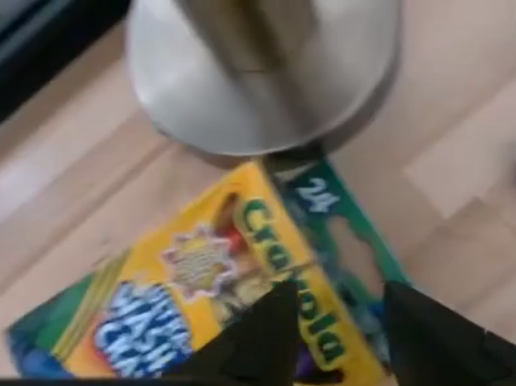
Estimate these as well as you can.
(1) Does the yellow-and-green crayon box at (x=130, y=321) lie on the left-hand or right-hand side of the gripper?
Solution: left
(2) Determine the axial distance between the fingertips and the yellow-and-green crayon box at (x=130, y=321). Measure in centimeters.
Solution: 0.8
